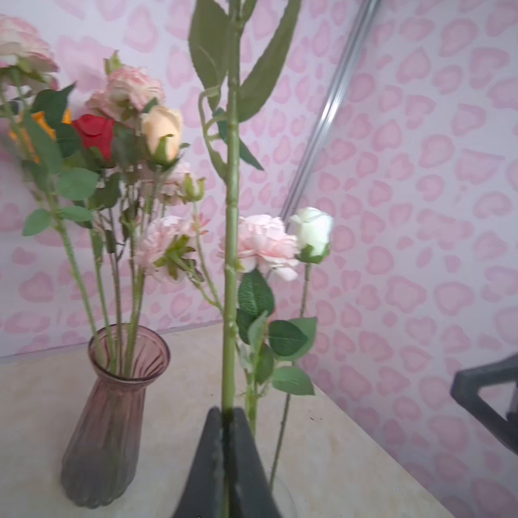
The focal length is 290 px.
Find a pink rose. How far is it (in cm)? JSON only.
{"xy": [268, 247], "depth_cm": 25.4}
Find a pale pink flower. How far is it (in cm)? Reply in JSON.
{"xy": [0, 40], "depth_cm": 24.2}
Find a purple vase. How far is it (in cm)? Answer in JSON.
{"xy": [104, 445], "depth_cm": 36.1}
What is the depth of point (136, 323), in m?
0.368
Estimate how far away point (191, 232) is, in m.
0.319
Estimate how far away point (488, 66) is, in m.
0.593
